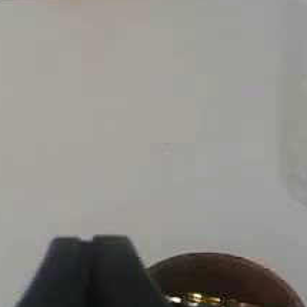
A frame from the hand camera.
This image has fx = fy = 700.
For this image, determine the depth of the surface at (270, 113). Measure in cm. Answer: approx. 50.5 centimeters
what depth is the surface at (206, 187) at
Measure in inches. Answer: approx. 17.2 inches
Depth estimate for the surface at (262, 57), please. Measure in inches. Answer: approx. 22.7 inches
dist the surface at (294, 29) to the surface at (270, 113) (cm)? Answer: approx. 13.4 centimeters
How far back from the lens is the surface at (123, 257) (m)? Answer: approx. 0.108 meters
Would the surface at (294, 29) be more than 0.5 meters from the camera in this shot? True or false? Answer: false
